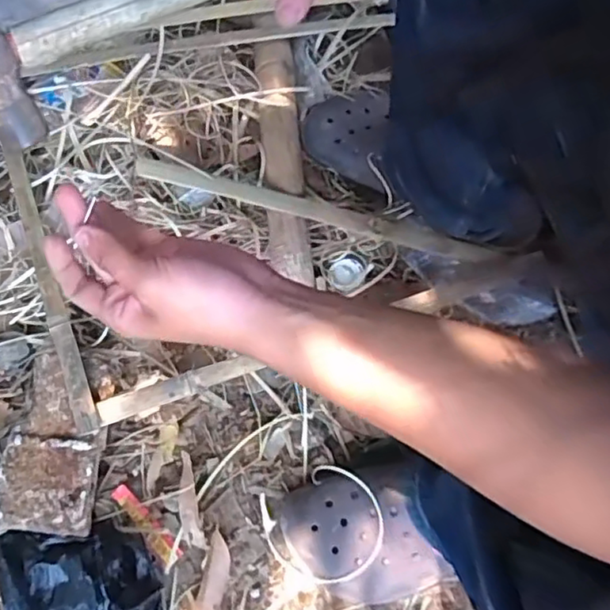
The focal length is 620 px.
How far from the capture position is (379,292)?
2.395 feet

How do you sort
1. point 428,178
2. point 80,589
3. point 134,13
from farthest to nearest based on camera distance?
1. point 428,178
2. point 80,589
3. point 134,13

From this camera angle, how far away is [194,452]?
677 millimetres

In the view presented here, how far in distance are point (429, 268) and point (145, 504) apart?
399 mm

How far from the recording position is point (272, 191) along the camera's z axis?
26.83 inches

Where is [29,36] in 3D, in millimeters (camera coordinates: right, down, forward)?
(-154, -151, 307)

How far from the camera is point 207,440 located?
684 millimetres

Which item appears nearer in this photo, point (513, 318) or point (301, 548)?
point (301, 548)

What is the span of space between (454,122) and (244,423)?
0.38 meters

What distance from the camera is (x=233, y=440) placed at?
68.8 cm

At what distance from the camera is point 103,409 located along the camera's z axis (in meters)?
0.59

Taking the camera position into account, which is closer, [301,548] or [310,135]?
[301,548]

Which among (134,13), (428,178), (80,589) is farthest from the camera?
(428,178)

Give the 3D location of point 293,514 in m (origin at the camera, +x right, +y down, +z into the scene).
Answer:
(-0.020, 0.198, 0.643)

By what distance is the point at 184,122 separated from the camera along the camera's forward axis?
70.0cm

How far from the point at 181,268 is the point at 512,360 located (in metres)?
0.17

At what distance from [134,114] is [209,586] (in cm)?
51.3

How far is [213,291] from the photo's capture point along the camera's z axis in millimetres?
330

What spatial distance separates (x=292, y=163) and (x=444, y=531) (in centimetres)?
38.4

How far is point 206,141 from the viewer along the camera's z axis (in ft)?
2.32

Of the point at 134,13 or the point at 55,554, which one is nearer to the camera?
the point at 134,13

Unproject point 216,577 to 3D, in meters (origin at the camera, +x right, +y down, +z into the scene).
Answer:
(-0.095, 0.265, 0.647)

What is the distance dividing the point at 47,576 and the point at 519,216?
61.3 centimetres
